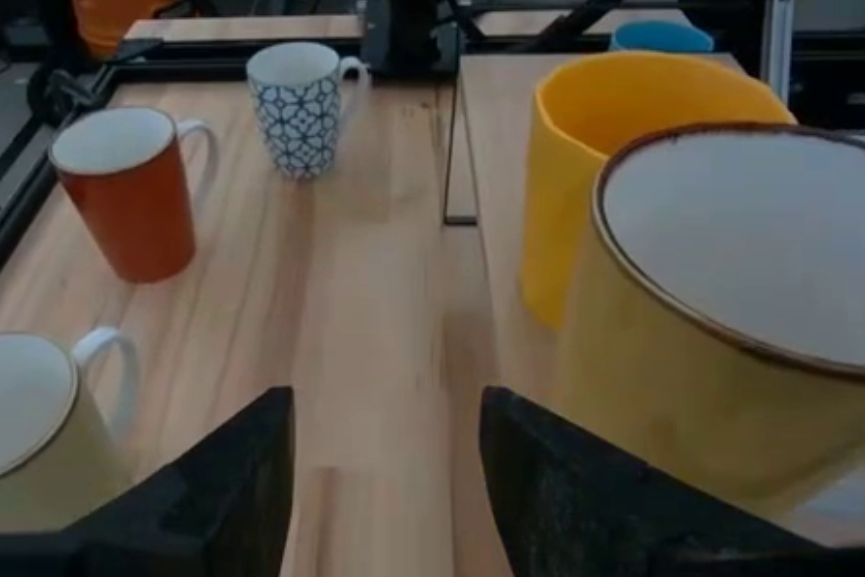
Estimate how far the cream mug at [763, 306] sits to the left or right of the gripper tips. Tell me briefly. 8.7 cm right to line up with the cream mug at [763, 306].
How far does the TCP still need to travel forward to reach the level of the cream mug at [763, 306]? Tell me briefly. 3.9 cm.
